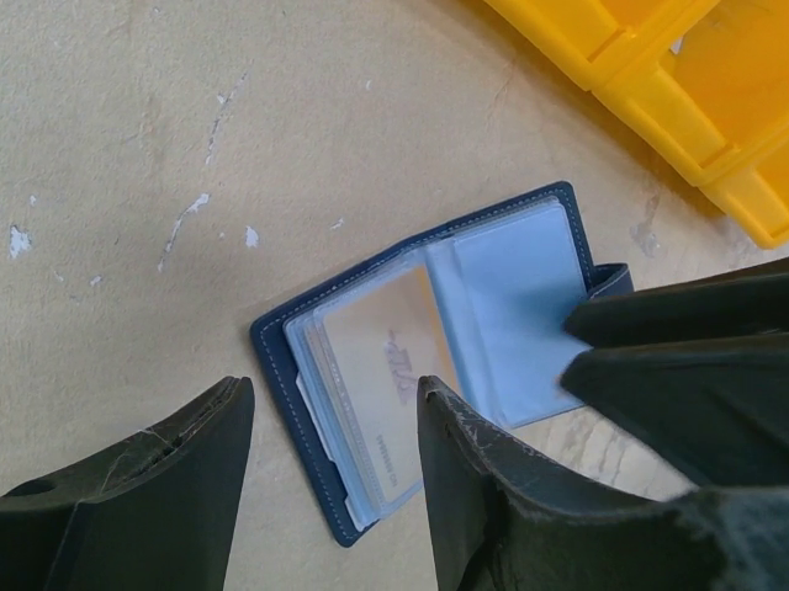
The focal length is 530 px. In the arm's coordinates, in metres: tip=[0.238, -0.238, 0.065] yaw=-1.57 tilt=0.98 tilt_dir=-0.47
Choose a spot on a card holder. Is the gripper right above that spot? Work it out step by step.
Card holder: at (449, 308)
Going straight down, the gripper lands at: (260, 370)
Offset right in the picture ≈ 0.083 m
Offset up in the picture ≈ 0.022 m
Picture right, in the arm's axes = (cos(yaw), sin(yaw)) = (cos(-1.57), sin(-1.57)) = (0.001, -1.000)
Picture up, in the arm's axes = (-sin(yaw), cos(yaw)) = (1.000, 0.001)
Move = offset right · picture right + offset up · picture up = 0.083 · (0.001, -1.000) + 0.022 · (1.000, 0.001) = (0.022, -0.083) m
Goal = tip + move = (0.238, -0.238) + (0.022, -0.083) = (0.260, -0.321) m
Distance to move = √(0.022² + (-0.083)²) = 0.086 m
Lined up (within 0.02 m)? 0.086 ≥ 0.02, so no
